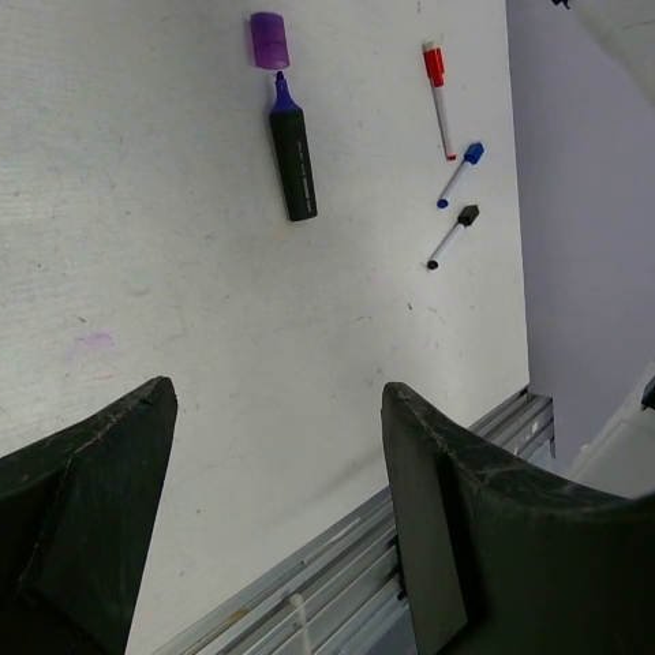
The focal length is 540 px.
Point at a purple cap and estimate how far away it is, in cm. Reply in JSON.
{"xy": [268, 26], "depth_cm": 34.4}
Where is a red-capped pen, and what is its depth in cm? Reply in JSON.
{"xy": [434, 62], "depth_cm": 50.2}
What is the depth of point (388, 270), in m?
0.47
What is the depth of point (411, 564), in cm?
10.9
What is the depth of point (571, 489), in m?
0.07
